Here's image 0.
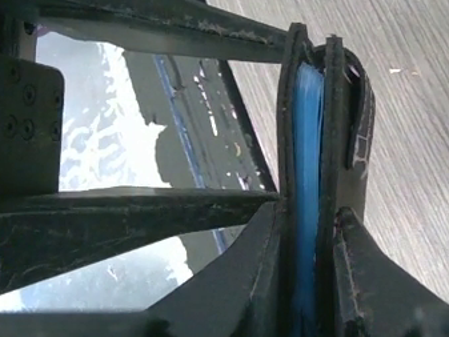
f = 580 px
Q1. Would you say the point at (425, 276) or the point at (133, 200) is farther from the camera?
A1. the point at (425, 276)

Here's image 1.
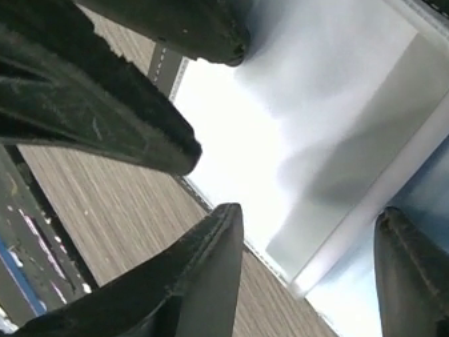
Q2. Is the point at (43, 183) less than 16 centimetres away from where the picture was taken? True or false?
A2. false

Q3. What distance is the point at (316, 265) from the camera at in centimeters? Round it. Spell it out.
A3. sixteen centimetres

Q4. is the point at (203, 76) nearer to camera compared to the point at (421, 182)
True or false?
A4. false

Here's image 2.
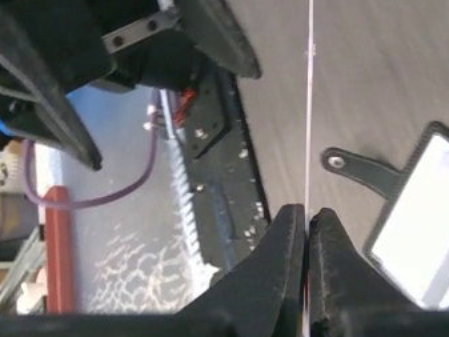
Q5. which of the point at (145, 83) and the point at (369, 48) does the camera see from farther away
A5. the point at (145, 83)

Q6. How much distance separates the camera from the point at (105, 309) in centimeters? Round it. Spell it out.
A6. seventy-six centimetres

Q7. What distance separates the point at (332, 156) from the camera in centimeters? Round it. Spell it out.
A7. thirty-nine centimetres

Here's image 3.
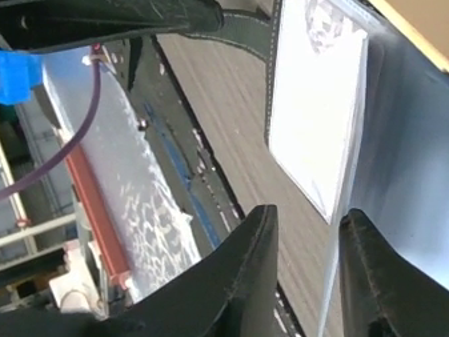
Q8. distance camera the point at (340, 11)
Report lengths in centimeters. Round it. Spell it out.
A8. eighteen centimetres

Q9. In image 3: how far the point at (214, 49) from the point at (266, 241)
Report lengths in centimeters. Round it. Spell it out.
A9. twenty centimetres

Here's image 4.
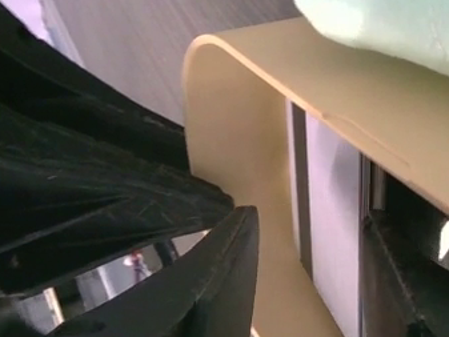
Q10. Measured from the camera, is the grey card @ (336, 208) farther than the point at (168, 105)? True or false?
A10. false

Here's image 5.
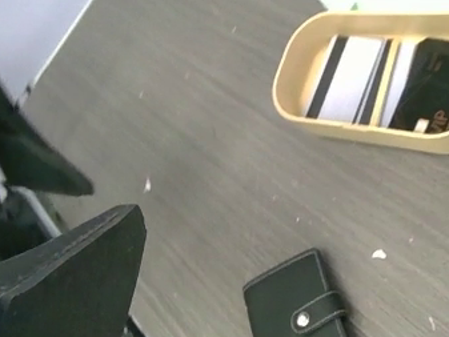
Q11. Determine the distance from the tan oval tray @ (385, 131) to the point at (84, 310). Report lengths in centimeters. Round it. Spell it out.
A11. thirty-two centimetres

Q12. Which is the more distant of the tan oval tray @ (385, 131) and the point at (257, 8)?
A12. the point at (257, 8)

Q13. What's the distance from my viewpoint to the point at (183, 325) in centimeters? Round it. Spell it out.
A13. fifty-two centimetres

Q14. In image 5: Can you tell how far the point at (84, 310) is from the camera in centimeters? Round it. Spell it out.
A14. twelve centimetres

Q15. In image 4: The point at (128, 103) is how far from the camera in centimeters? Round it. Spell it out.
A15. nineteen centimetres

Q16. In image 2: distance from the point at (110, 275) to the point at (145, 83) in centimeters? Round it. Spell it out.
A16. twenty-eight centimetres

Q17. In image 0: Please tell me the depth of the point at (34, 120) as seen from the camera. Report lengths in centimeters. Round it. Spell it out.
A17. seventeen centimetres

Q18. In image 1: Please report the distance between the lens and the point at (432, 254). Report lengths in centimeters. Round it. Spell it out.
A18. ten centimetres

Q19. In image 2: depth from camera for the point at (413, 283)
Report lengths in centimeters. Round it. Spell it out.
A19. thirty-four centimetres

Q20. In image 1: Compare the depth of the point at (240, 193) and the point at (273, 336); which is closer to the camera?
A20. the point at (240, 193)

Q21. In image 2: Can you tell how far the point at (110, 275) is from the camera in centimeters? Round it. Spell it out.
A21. seventy-five centimetres

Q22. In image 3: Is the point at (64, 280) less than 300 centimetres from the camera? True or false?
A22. true

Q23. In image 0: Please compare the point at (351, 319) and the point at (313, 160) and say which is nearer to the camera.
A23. the point at (351, 319)

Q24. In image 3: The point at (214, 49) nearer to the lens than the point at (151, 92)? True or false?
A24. true

